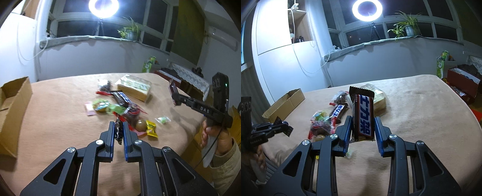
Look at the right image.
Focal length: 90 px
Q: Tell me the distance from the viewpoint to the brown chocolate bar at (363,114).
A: Around 11.0 centimeters
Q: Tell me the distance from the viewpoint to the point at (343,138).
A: Around 7.4 centimeters
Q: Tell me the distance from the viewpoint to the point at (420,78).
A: Around 33.0 centimeters
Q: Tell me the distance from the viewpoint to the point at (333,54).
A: Around 79.5 centimeters
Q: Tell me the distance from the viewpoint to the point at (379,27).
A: Around 117.6 centimeters
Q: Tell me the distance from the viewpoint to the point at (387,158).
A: Around 11.9 centimeters
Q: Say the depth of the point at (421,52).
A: Around 62.1 centimeters
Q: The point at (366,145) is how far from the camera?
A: Around 15.2 centimeters
